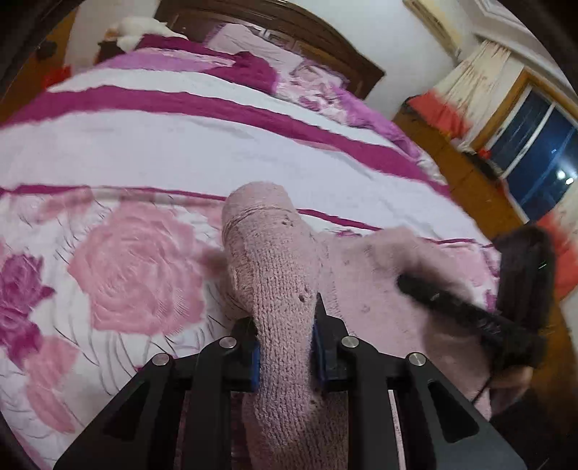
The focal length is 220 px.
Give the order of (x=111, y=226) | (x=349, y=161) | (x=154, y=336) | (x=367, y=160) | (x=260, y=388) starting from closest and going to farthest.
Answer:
(x=260, y=388), (x=154, y=336), (x=111, y=226), (x=349, y=161), (x=367, y=160)

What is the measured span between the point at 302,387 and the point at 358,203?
309 mm

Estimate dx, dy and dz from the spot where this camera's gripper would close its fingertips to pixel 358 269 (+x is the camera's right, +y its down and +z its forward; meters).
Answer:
(0.061, -0.011, 0.059)

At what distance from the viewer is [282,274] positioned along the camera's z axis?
0.330 feet

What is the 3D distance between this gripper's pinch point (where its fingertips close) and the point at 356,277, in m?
0.078

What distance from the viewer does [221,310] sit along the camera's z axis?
144 mm

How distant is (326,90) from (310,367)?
40.07 inches

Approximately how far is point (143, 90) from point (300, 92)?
1.799 ft

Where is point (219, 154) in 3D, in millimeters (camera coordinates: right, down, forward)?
(-90, -111, 254)

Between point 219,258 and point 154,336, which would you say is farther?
point 219,258

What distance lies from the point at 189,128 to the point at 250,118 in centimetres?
14.7

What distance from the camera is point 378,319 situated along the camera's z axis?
0.522 feet

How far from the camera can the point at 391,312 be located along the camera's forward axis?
0.166 meters

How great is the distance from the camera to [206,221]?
7.17 inches

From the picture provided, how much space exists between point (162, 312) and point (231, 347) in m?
0.071

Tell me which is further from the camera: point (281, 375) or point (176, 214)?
point (176, 214)

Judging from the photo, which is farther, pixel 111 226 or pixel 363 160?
pixel 363 160

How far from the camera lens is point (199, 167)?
22.1cm

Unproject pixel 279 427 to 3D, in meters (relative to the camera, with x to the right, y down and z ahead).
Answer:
(-0.005, 0.077, 0.069)

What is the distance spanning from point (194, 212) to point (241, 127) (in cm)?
21.2

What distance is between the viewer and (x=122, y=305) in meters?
0.103

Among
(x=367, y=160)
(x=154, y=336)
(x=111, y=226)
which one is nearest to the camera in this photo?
(x=154, y=336)

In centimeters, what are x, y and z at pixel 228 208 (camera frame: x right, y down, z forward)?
(-3.7, -2.1, 13.0)

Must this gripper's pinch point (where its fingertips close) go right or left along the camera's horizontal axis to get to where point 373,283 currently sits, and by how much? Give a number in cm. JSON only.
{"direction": "right", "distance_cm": 7.3}

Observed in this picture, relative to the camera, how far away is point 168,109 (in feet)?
0.941

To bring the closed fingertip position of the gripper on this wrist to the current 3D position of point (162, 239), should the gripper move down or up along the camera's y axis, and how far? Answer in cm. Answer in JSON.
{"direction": "up", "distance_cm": 3.7}

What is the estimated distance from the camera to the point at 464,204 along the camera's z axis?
1349 mm
